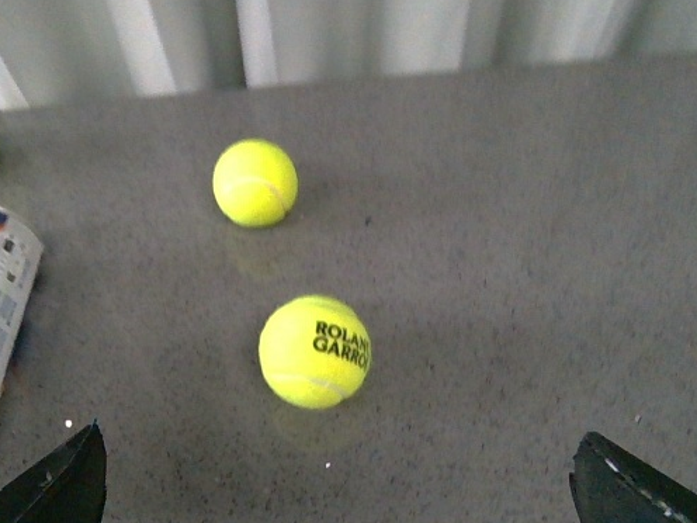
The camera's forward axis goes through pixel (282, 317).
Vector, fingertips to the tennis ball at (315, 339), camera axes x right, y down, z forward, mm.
11, -10, 221
